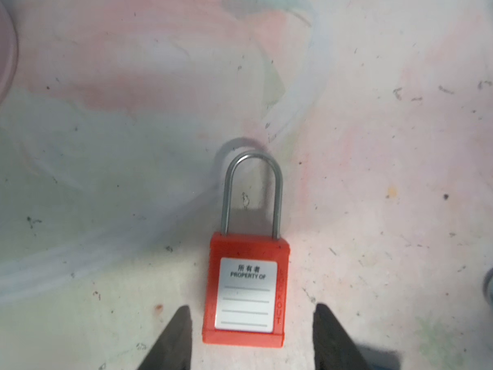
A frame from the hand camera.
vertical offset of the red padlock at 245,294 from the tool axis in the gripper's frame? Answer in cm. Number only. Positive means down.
2.4
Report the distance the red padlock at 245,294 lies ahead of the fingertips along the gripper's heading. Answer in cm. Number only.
2.8
